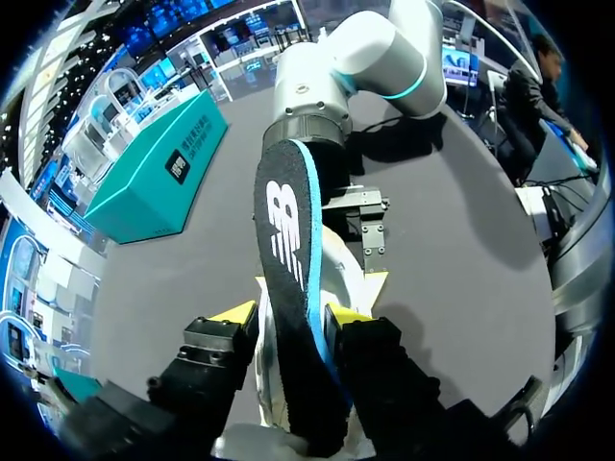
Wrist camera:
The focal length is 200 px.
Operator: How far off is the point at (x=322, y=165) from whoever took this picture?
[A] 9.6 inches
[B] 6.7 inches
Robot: [B]
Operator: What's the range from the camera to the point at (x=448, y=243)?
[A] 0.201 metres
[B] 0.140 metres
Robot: [A]
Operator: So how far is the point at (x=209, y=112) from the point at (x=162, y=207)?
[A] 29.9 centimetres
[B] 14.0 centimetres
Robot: [A]
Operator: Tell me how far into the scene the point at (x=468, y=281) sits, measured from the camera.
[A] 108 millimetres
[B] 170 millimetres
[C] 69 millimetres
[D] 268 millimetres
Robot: [B]
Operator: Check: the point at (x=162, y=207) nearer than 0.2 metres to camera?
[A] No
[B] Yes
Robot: [A]
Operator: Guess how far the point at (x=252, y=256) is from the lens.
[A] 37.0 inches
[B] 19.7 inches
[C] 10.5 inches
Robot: [C]
